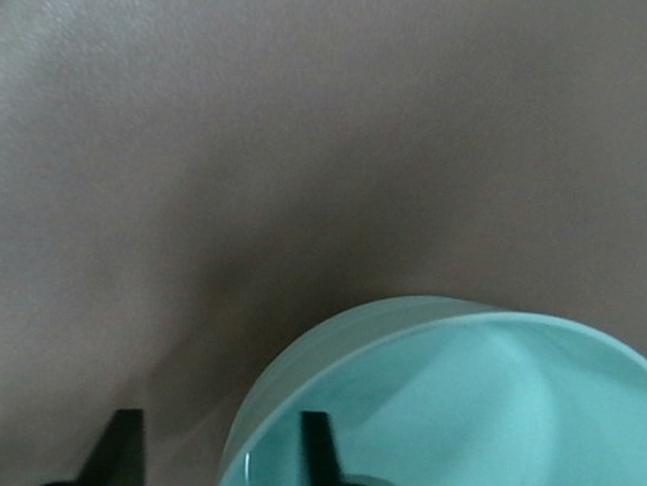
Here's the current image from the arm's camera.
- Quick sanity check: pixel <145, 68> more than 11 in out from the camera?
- no
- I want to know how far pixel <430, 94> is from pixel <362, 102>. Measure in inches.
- 0.7 in
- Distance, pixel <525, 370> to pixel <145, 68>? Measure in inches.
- 5.0 in
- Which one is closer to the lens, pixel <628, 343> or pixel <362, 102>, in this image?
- pixel <362, 102>
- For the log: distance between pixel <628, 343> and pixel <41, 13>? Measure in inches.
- 7.0 in
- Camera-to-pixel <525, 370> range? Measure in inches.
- 7.0 in
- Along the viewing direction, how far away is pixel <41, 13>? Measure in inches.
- 5.0 in
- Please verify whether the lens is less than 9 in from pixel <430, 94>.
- yes
